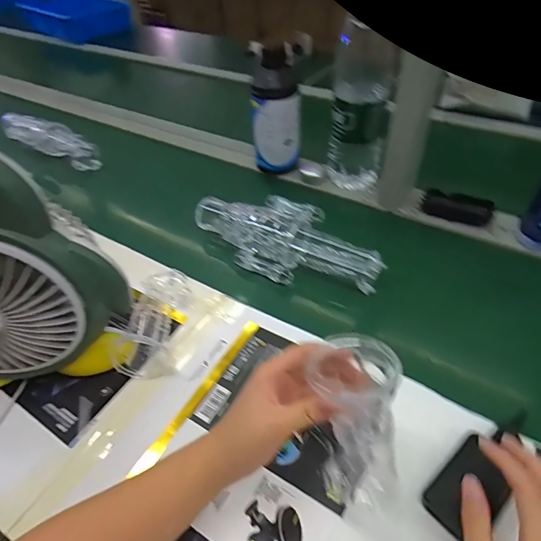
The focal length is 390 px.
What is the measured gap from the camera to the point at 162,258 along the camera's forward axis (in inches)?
55.15

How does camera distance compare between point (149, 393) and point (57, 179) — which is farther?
point (57, 179)

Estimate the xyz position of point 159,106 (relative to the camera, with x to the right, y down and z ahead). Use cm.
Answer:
(-57.9, -85.1, 201.6)

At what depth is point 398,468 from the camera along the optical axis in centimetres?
37.3

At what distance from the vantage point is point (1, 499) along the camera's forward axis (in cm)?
37.7

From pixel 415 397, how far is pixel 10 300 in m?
0.427

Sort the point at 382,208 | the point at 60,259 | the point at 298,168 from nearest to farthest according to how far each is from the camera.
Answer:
the point at 60,259 < the point at 382,208 < the point at 298,168

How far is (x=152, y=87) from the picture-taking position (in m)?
1.927

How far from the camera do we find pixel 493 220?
625mm

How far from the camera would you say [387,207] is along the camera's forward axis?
25.85 inches

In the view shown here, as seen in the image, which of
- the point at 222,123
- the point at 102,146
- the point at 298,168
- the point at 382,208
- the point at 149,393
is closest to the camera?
the point at 149,393

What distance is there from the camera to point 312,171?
29.06 inches

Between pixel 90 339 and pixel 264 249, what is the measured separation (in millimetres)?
270

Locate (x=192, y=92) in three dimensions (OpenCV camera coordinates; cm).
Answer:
(-40.4, -92.8, 202.2)

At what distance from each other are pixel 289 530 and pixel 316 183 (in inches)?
22.19

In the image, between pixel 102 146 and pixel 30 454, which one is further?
pixel 102 146

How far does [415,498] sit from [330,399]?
153 mm

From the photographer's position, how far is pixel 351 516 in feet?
1.153

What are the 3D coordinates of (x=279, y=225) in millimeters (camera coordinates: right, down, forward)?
(13, -68, 593)

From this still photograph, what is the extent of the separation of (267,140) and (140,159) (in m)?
0.728

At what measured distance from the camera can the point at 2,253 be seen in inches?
13.74

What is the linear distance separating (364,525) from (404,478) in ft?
0.183

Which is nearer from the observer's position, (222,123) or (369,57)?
(369,57)
